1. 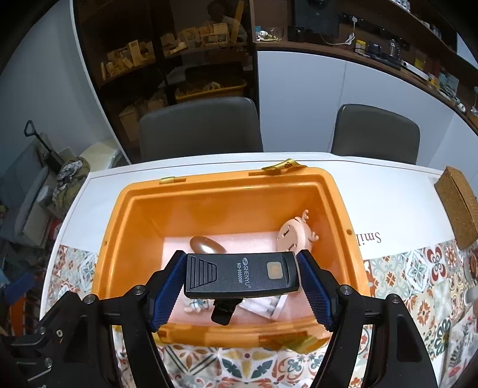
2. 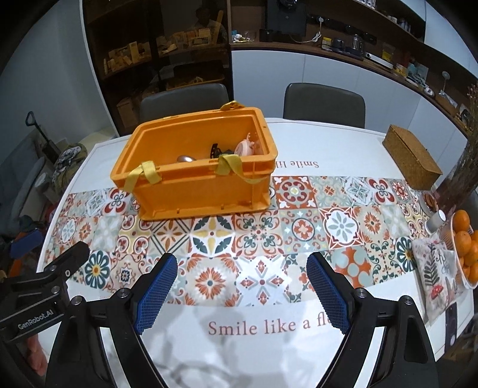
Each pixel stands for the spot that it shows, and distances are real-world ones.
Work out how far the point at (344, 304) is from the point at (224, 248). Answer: 29.2 cm
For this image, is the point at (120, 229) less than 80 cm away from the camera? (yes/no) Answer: Yes
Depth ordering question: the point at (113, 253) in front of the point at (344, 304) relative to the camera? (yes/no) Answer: No
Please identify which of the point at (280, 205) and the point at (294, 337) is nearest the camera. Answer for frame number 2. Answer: The point at (294, 337)
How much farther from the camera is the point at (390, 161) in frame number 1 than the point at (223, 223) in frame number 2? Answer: 7.6 cm
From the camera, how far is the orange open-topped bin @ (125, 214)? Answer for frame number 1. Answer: 22.2 cm
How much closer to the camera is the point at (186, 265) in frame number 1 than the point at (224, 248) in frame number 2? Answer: 23.9 cm
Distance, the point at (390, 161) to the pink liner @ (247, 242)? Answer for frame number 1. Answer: 54.6 cm
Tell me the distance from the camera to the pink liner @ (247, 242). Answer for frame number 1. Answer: 31.7 cm
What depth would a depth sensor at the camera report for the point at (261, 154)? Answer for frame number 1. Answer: 47.3 cm
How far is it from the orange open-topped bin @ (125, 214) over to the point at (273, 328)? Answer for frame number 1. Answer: 23.0 cm
